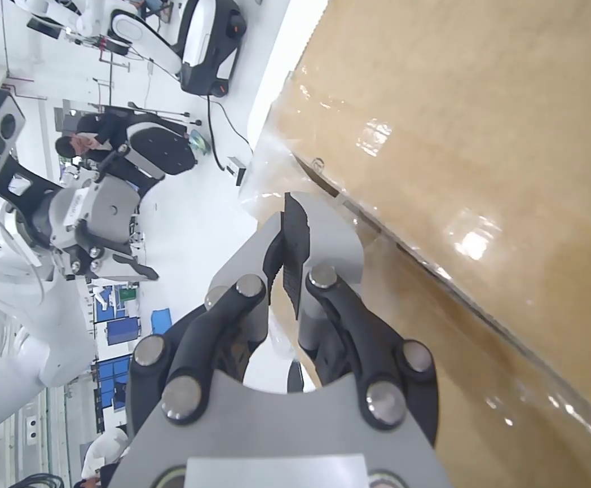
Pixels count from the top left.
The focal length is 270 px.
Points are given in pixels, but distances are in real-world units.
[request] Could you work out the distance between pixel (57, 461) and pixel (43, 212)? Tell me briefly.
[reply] I get 611.0 cm.
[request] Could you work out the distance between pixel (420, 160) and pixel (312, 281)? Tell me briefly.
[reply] I get 5.8 cm.
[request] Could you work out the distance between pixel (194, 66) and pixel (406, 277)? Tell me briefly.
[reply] I get 201.6 cm.
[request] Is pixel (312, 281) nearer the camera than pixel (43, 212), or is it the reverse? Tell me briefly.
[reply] Pixel (312, 281), it seems.
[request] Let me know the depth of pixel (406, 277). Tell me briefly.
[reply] The camera is 10.9 cm from pixel (406, 277).
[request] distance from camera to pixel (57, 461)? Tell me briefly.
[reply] About 398.9 cm.
